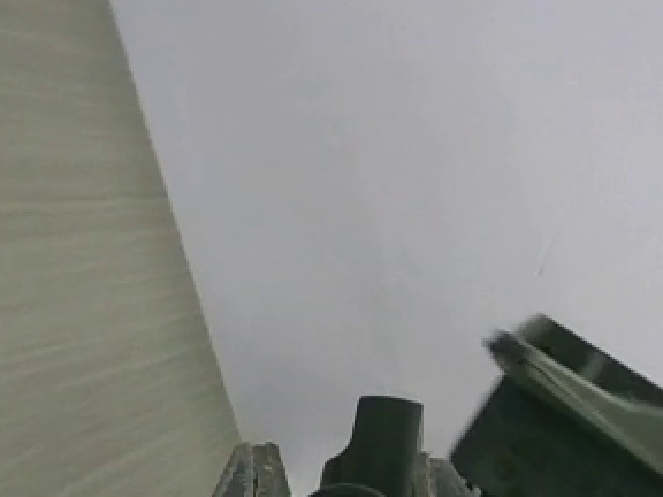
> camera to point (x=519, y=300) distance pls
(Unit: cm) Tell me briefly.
The depth at point (x=519, y=300) is 79.4 centimeters.
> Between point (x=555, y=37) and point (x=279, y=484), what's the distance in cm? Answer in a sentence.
The segment joining point (x=555, y=37) and point (x=279, y=484) has a length of 71.0 centimeters.
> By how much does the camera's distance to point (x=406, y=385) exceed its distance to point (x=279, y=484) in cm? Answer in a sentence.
Along the optical axis, point (x=406, y=385) is offset behind point (x=279, y=484) by 70.6 centimeters.
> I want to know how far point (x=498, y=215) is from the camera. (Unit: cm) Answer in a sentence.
In this image, the depth of point (x=498, y=215) is roughly 79.8 centimeters.
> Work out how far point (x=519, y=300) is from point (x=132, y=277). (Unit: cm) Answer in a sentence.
A string stretched from point (x=519, y=300) to point (x=132, y=277) would measure 33.5 centimeters.
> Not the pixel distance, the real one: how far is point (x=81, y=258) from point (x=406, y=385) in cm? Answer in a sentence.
The direct distance between point (x=81, y=258) and point (x=406, y=385) works out to 31.2 centimeters.
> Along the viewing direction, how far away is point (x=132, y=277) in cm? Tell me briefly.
The distance from the camera to point (x=132, y=277) is 77.5 centimeters.
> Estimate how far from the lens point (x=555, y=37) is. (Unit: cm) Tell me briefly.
Point (x=555, y=37) lies at roughly 77.7 centimeters from the camera.
